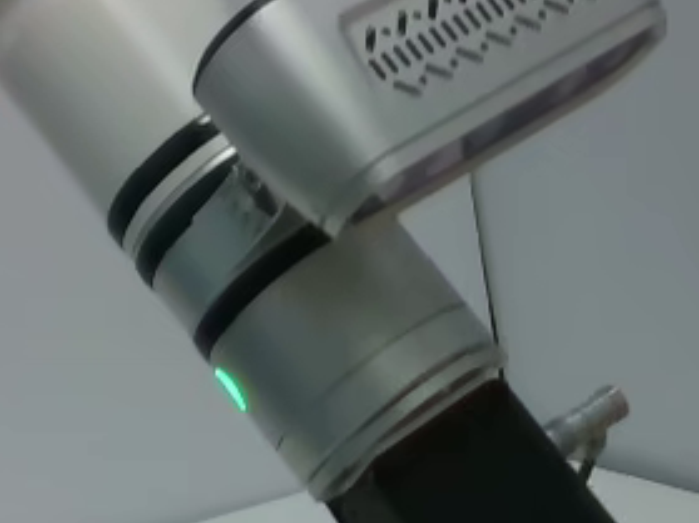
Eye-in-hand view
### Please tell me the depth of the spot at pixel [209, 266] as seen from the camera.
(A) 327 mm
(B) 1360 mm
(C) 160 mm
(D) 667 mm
A

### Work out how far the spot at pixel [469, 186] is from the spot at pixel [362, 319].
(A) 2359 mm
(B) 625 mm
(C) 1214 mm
B

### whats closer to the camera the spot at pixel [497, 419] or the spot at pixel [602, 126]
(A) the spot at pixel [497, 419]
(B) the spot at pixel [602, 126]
A

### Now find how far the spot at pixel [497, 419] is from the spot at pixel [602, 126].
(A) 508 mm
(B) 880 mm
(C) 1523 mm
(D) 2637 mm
A

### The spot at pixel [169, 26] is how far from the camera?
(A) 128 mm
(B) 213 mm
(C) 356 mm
C

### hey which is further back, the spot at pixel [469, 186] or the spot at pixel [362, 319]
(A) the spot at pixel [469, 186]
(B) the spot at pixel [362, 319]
A

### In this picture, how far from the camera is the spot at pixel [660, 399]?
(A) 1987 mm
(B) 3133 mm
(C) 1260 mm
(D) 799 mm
D

